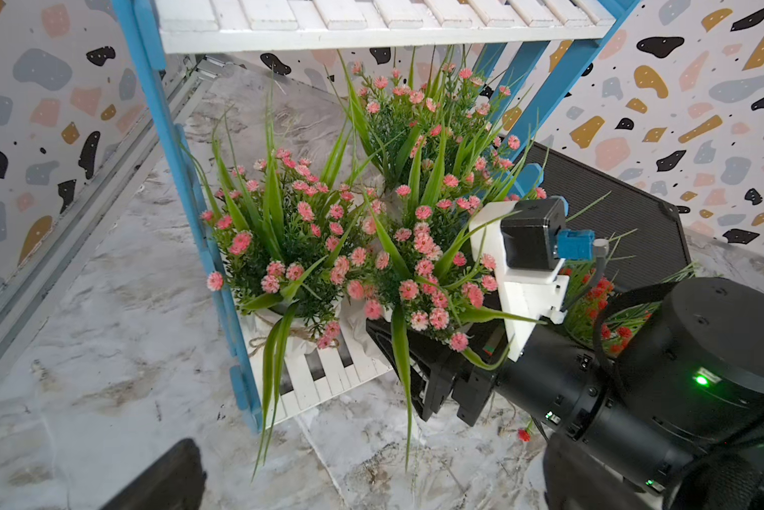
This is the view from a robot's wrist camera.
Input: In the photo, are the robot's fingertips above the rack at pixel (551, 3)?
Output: No.
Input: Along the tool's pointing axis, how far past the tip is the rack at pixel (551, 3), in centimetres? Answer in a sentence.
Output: The along-axis distance from the fingertips to the rack at pixel (551, 3) works out to 18.6cm.
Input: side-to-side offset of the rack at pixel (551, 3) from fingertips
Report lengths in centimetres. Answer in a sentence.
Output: The off-center distance of the rack at pixel (551, 3) from the gripper centerline is 10.9cm to the right.
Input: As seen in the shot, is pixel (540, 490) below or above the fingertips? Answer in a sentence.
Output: In the shot, pixel (540, 490) is below the fingertips.
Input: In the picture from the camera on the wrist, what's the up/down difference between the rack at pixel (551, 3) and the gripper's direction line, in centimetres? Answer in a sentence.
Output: In the tool frame, the up-or-down offset from the tool line to the rack at pixel (551, 3) is 12.5cm up.
